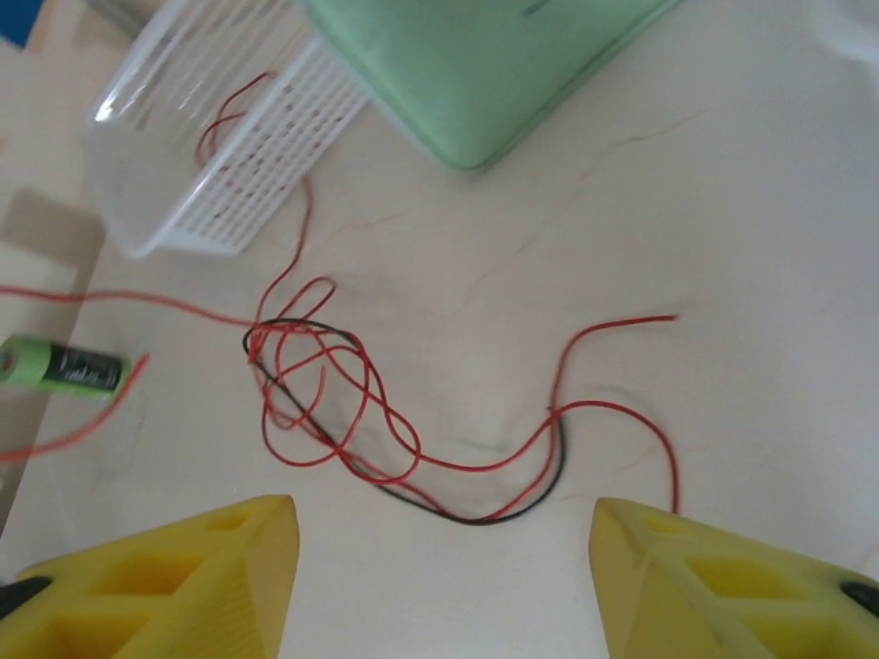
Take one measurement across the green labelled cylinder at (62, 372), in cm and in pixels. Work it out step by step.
Actual size: about 4.6 cm
Endpoints: (58, 392), (68, 346)
Apparent size = sqrt((68 - 58)^2 + (392 - 346)^2) = 47 px
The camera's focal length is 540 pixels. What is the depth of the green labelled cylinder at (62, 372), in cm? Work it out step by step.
Depth = focal length * actual size / apparent size = 540 * 4.6 / 47 = 52.9 cm
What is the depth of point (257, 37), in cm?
60.7
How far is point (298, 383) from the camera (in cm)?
46.0
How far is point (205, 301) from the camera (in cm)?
55.5
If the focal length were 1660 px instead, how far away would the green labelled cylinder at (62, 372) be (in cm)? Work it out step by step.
Depth = focal length * actual size / apparent size = 1660 * 4.6 / 47 = 162.5 cm
